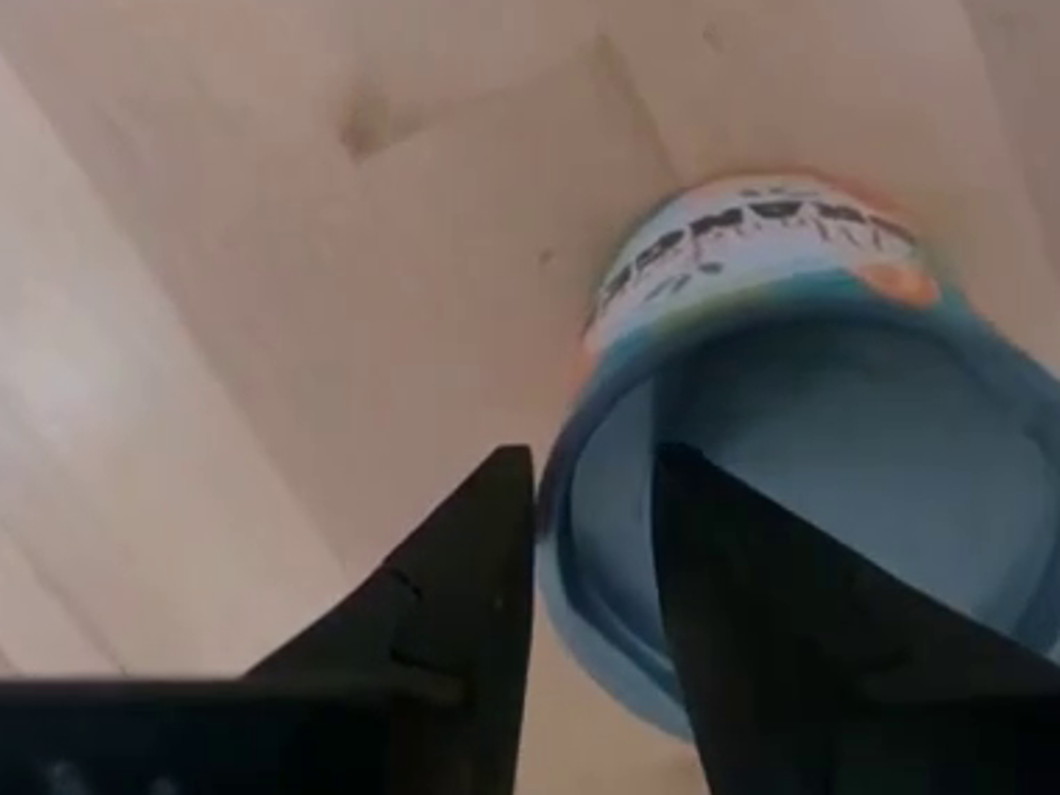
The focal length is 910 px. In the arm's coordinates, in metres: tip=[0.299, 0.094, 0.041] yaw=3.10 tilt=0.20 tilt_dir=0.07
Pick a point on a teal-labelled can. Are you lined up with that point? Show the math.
Teal-labelled can: pixel (793, 350)
Going straight down, the gripper lands at: (616, 462)
Error right in the image ~ 0.020 m
Error up in the image ~ 0.013 m
Image right, in the arm's axes = (cos(yaw), sin(yaw)) = (cos(3.10), sin(3.10)) = (-0.999, 0.042)
Image up, in the arm's axes = (-sin(yaw), cos(yaw)) = (-0.042, -0.999)
Move = error right * image right + error up * image up = 0.020 * (-0.999, 0.042) + 0.013 * (-0.042, -0.999) = (-0.021, -0.012) m
New position = tip + move = (0.299, 0.094) + (-0.021, -0.012) = (0.278, 0.082) m
Length of the move = sqrt((-0.021)**2 + (-0.012)**2) = 0.024 m
Lined up (within 0.02 m)? 0.024 >= 0.02, so no
